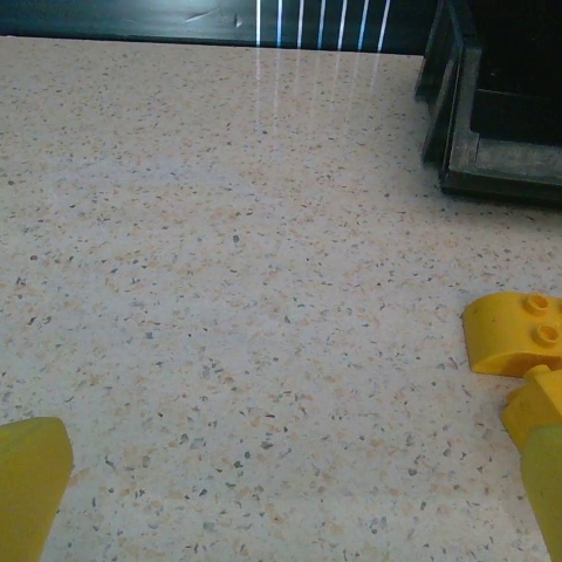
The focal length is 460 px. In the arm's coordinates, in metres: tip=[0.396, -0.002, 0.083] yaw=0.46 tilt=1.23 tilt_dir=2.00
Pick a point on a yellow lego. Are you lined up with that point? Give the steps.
Yellow lego: at (518, 333)
Going straight down, the gripper lands at: (277, 541)
Error right in the image ≈ 0.094 m
Error up in the image ≈ 0.073 m
Image right, in the arm's axes = (cos(yaw), sin(yaw)) = (cos(0.46), sin(0.46)) = (0.896, 0.444)
Image up, in the arm's axes = (-sin(yaw), cos(yaw)) = (-0.444, 0.896)
Move = error right * image right + error up * image up = 0.094 * (0.896, 0.444) + 0.073 * (-0.444, 0.896) = (0.052, 0.107) m
Target = tip + move = (0.396, -0.002) + (0.052, 0.107) = (0.448, 0.105) m
Distance to move = sqrt(0.052^2 + 0.107^2) = 0.119 m
Lined up (within 0.02 m)? 0.119 >= 0.02, so no
